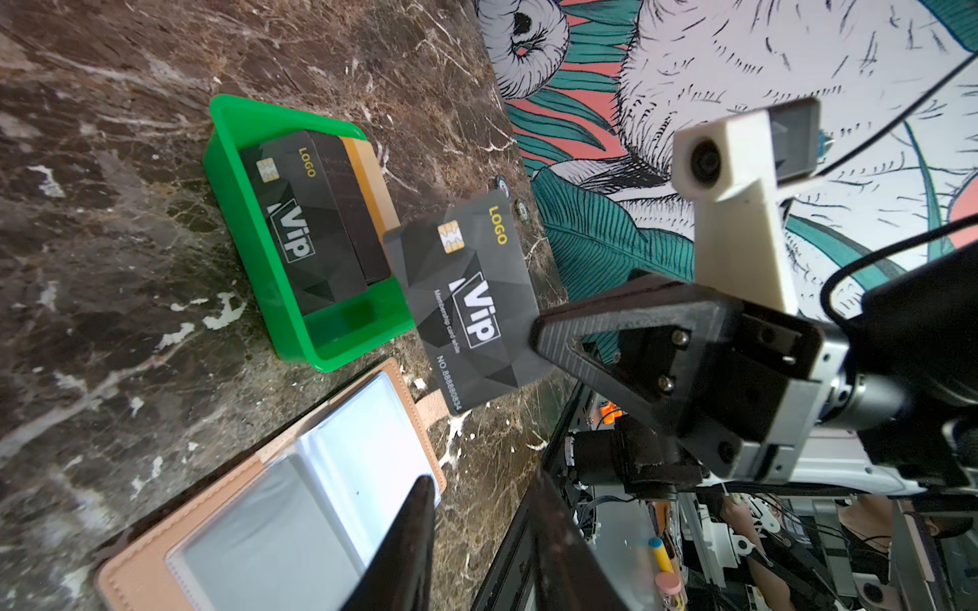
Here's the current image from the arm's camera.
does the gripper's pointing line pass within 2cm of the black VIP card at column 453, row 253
no

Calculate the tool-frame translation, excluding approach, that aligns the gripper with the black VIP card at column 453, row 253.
Move 0.9cm left and 3.7cm up.

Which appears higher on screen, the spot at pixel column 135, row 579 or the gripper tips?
The gripper tips are higher in the 2D image.

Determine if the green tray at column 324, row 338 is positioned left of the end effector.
yes

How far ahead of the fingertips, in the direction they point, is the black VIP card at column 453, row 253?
Around 7.6cm forward.

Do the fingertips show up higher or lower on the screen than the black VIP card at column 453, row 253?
The fingertips are lower in the picture.

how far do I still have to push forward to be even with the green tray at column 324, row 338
Roughly 12.1cm.

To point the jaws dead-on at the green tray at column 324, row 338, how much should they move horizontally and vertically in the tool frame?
Move 9.5cm left and 3.2cm down.

